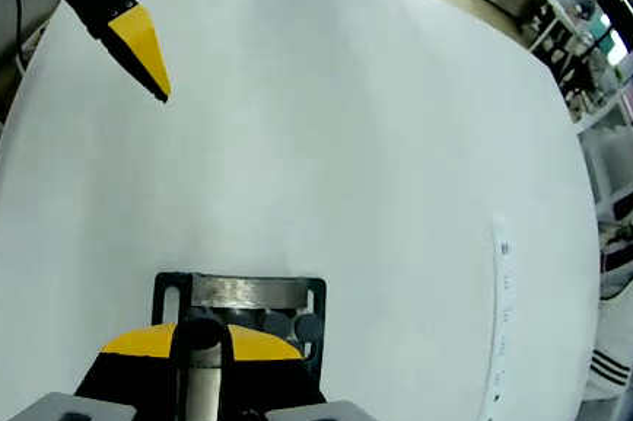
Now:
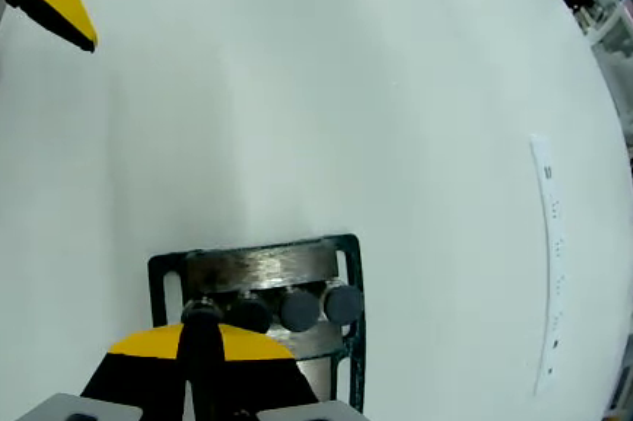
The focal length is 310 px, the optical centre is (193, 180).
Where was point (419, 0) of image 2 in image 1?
[418, 86]
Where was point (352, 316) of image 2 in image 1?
[313, 337]
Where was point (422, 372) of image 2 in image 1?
[366, 401]
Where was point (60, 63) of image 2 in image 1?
[98, 85]
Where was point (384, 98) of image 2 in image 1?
[368, 171]
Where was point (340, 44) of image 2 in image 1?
[340, 119]
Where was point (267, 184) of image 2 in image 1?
[260, 227]
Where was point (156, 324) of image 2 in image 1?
[152, 327]
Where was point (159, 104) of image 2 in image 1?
[182, 144]
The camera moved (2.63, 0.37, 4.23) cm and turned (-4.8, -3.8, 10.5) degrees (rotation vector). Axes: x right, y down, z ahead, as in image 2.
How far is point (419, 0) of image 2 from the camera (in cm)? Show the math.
Same point in image 1: (418, 86)
Lens distortion: too large to triangulate
Estimated depth ≈ 22.8 cm
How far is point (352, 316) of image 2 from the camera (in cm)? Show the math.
Same point in image 1: (313, 337)
Lens distortion: too large to triangulate
Estimated depth ≈ 11.8 cm
